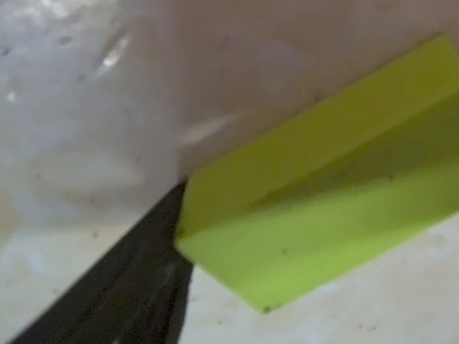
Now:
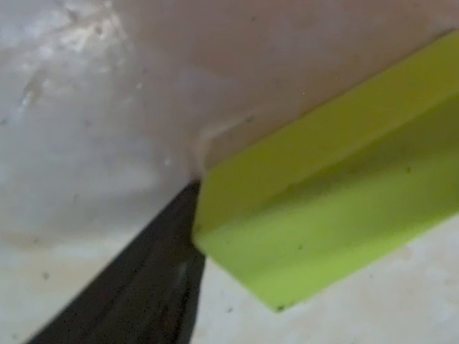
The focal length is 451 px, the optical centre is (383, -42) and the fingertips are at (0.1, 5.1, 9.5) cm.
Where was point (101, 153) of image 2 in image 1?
[169, 117]
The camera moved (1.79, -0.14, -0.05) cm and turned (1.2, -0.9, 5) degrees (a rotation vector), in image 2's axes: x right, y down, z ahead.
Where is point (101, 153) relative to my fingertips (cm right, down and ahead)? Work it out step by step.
Same point in image 1: (169, 117)
Lens distortion: small
Without the rotation = (169, 117) rotated by (-1.2, 0.9, -5) degrees = (191, 144)
Shift in x = 191 - 101 = 90 px
Pixels from centre = 191 - 383 = -192 px
Depth = (focal length × move right - pixels from centre × move ahead) / shift = (451 × 1.79 - (-192) × (-0.05)) / 90 = (807.29 - 9.6) / 90 = 797.69 / 90 = 8.9 cm
Right of the camera ≈ -5.6 cm
Down from the camera ≈ 3.6 cm
Offset = (right, down, depth) - fingertips = (-5.6, 3.6, 8.9) - (0.1, 5.1, 9.5) = (-5.7, -1.5, -0.6) cm
Between the fingers? no
